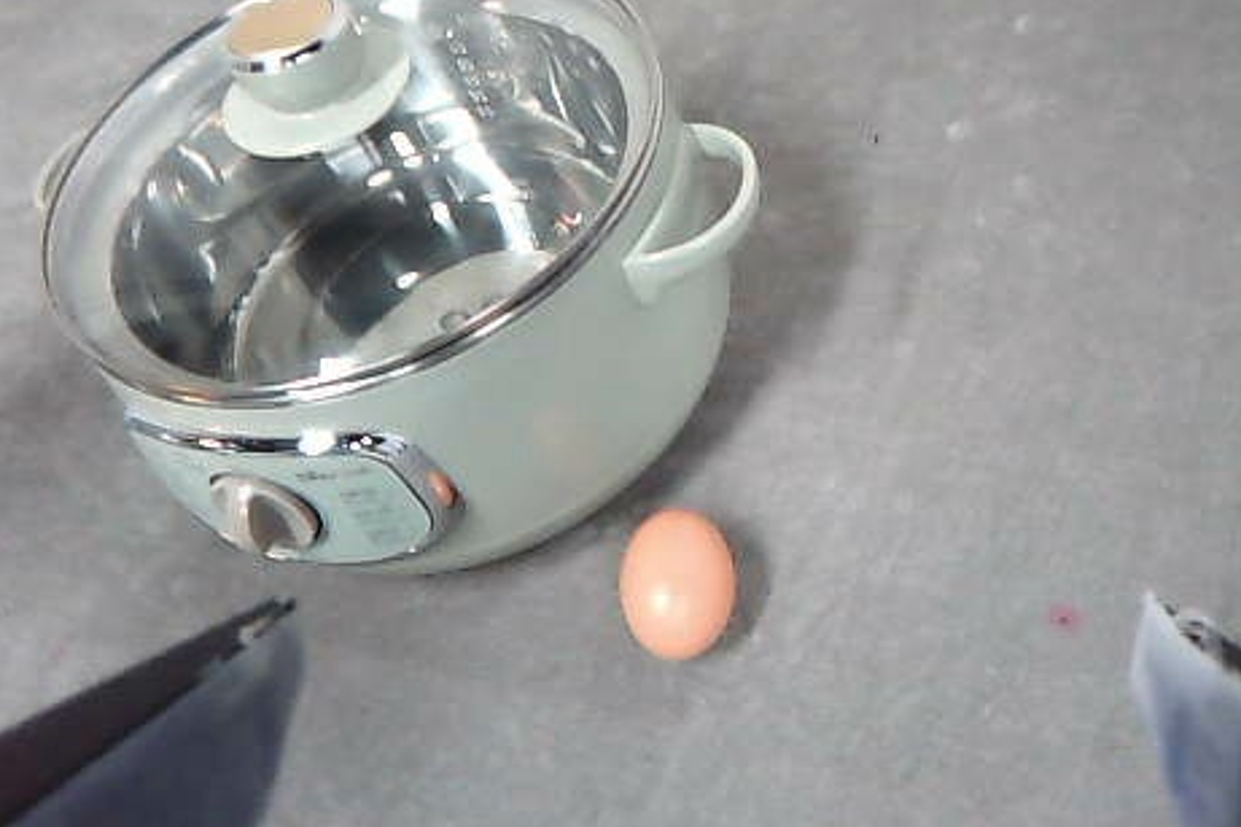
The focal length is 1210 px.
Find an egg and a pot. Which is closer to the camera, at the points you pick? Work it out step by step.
Egg: at (677, 575), depth ≈ 43.7 cm
Pot: at (388, 251), depth ≈ 56.4 cm
Depths: 43.7 < 56.4
Closer: egg
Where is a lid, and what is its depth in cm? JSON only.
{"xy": [238, 238], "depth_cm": 52.4}
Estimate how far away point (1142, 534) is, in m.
0.45
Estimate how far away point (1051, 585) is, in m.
0.45
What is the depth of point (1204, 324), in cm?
50.5
